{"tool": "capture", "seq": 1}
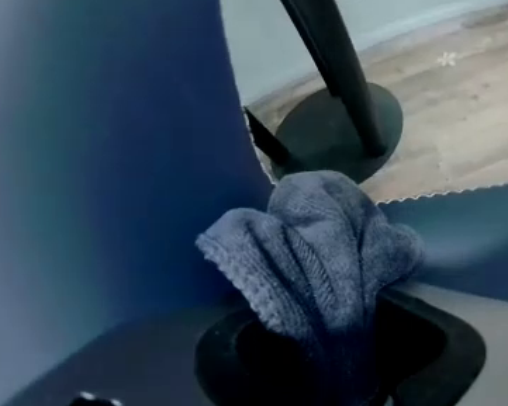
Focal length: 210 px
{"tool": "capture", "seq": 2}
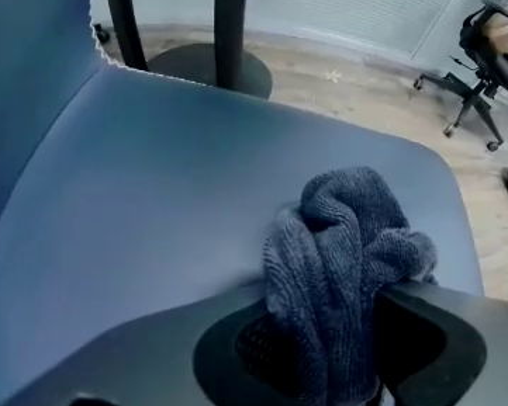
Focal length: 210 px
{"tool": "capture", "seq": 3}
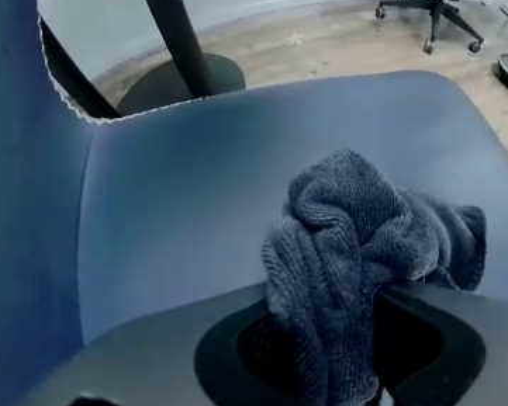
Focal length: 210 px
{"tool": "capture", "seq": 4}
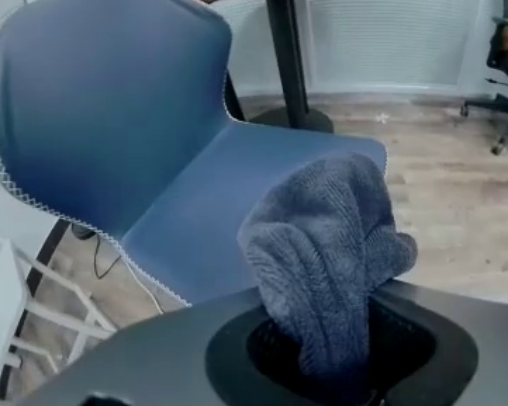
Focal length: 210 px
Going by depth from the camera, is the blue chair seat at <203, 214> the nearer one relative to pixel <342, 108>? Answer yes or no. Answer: yes
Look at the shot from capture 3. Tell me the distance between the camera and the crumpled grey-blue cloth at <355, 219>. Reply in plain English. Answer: 0.086 m from the camera.
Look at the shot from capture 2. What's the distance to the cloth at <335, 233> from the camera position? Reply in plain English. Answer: That's 0.091 m.
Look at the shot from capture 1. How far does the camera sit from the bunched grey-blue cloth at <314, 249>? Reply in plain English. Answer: Maybe 0.078 m.
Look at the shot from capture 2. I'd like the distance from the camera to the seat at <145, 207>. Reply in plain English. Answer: 0.135 m.
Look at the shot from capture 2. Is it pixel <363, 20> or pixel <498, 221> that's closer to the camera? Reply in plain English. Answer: Pixel <498, 221> sits closer.
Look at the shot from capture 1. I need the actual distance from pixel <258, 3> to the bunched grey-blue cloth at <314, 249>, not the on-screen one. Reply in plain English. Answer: Just about 1.135 m.
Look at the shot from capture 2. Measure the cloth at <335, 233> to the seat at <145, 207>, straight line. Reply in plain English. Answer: Approximately 0.112 m.
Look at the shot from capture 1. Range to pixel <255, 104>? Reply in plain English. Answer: The depth is 1.178 m.
